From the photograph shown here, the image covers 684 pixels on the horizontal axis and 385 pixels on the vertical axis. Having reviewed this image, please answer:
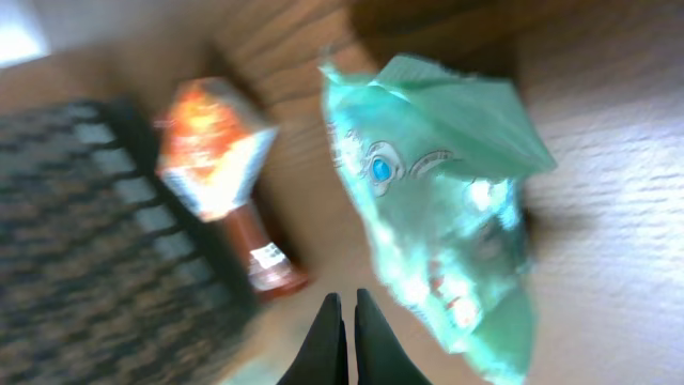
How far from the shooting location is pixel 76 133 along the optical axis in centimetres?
34.5

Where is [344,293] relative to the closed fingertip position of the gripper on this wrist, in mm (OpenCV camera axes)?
(4, 40, 160)

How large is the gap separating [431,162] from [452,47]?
0.04m

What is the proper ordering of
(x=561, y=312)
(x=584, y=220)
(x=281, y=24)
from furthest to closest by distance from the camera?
(x=281, y=24) → (x=561, y=312) → (x=584, y=220)

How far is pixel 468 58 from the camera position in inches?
4.04

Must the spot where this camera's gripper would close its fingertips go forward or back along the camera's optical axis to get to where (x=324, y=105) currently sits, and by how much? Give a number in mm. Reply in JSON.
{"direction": "forward", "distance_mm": 64}

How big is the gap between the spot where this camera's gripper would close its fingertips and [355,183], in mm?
38

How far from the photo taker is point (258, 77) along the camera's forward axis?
184 mm

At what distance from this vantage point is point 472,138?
0.09 meters

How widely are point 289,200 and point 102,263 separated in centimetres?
23.2

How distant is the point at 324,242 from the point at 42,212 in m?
0.28

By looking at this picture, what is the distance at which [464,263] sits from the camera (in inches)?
3.87

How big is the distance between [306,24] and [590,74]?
0.333 feet

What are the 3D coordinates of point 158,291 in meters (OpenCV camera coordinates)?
(-0.191, 0.106, 0.365)

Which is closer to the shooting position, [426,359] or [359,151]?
[359,151]

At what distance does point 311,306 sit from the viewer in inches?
12.67

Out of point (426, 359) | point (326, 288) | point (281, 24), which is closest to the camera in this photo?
point (281, 24)

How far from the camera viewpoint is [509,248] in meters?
0.11

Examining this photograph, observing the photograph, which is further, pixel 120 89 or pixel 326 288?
pixel 120 89

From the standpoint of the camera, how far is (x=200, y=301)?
391 millimetres

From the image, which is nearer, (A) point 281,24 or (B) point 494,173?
(B) point 494,173

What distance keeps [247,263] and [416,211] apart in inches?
7.63

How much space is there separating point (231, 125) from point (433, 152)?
13.0 cm

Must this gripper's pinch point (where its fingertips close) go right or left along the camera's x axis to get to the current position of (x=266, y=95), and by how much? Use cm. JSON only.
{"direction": "left", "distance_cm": 3.9}

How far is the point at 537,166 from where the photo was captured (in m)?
0.09

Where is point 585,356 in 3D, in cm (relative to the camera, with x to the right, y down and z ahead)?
(9.4, 6.3, 13.1)

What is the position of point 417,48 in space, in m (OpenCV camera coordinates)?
(0.026, -0.046, 0.112)
